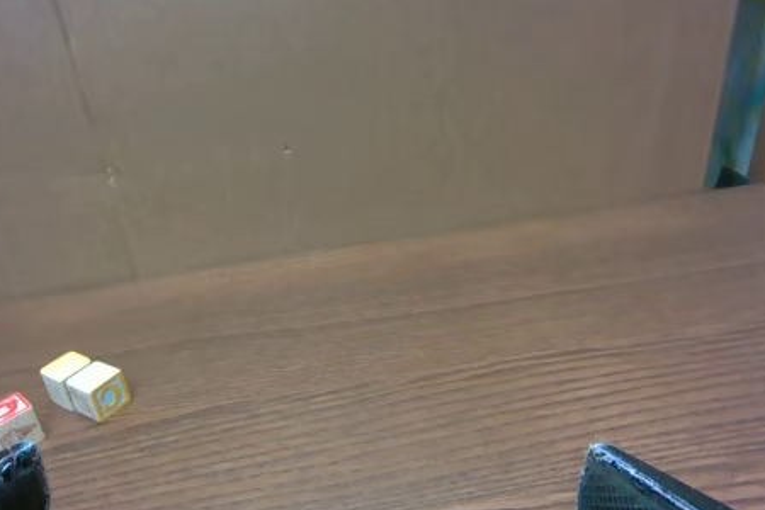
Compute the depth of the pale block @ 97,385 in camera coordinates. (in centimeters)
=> 40.2
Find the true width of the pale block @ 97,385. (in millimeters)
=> 41
